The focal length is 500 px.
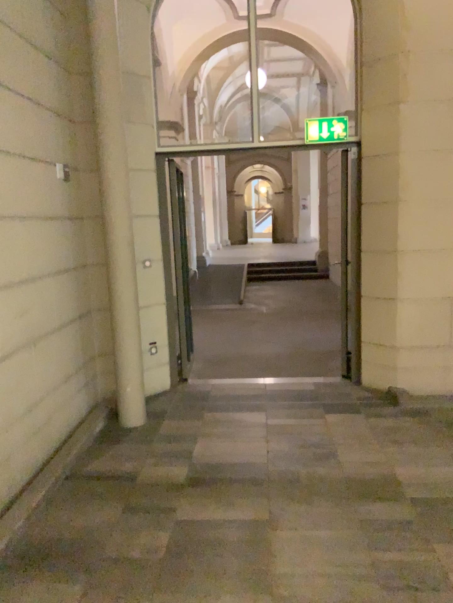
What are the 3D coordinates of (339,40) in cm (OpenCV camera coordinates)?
(103, -230, 454)

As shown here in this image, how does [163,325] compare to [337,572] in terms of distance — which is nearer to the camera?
[337,572]

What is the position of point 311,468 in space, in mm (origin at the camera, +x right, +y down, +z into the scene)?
(530, 1073, 3111)

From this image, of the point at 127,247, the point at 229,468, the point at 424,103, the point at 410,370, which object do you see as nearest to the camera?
the point at 229,468

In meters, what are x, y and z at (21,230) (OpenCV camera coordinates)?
(-1.26, -0.39, 3.11)

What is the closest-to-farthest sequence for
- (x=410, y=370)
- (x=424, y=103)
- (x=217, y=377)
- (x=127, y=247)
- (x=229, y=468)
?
(x=229, y=468) < (x=127, y=247) < (x=424, y=103) < (x=410, y=370) < (x=217, y=377)

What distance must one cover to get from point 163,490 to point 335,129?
3274 millimetres

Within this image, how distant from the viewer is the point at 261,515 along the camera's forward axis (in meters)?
2.64

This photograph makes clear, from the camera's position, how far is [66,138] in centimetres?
385

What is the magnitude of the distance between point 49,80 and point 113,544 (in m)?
3.05

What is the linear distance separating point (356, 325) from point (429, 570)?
2530 millimetres

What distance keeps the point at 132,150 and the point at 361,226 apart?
202 cm

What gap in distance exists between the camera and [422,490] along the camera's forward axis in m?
2.81

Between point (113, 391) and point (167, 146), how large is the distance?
7.41ft

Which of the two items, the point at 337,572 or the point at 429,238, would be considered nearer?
the point at 337,572

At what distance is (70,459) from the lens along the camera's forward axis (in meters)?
3.30

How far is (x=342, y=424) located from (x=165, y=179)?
102 inches

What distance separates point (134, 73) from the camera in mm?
3648

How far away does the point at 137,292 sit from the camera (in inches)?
154

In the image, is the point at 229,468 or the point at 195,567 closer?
the point at 195,567

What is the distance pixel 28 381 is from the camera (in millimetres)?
3131

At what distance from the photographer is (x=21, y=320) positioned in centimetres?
308

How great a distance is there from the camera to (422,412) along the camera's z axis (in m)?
3.87
